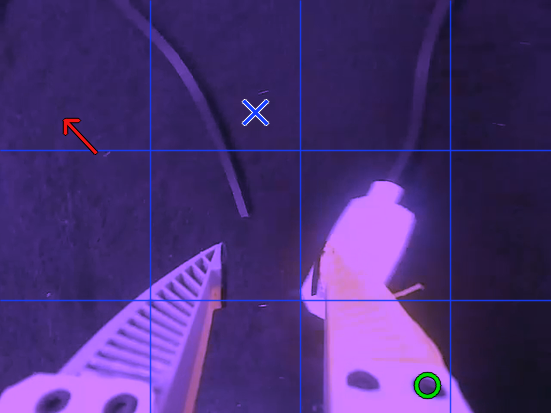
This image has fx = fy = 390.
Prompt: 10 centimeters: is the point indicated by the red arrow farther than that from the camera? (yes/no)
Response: Yes.

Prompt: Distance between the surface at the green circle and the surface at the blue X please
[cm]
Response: 12.6 centimeters.

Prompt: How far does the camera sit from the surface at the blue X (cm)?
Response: 17.0 centimeters.

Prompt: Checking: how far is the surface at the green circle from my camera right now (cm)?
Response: 7.4 centimeters.

